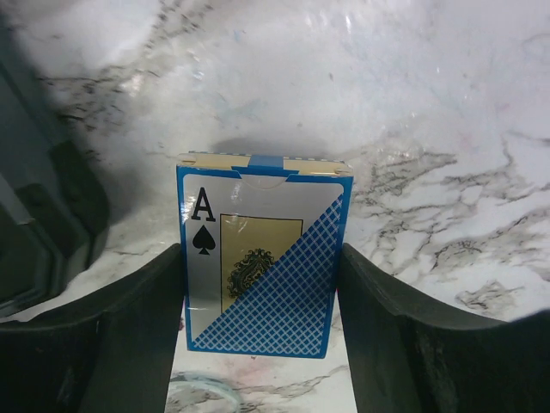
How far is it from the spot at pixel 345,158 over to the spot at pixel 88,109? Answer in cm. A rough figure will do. About 12 cm apart.
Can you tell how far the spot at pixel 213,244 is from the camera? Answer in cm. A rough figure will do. It's roughly 13 cm from the lens.
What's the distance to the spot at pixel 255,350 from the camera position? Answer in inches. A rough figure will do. It's about 6 in away.
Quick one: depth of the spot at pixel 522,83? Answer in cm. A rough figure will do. Maybe 14 cm.
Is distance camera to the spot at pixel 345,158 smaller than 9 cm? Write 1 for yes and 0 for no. 0
